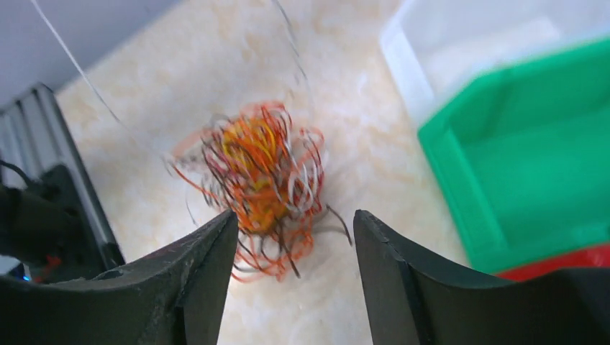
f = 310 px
(1) Can you confirm the green plastic bin located at (515, 139) lies to the right of the end effector? (yes/no)
Solution: yes
(2) Find: distance between gripper tips and the white bin located at (449, 39).
Solution: 11.0 inches
(3) How far is the green plastic bin located at (515, 139) beyond where the jaws currently end, along the gripper axis?
Solution: 4.3 inches
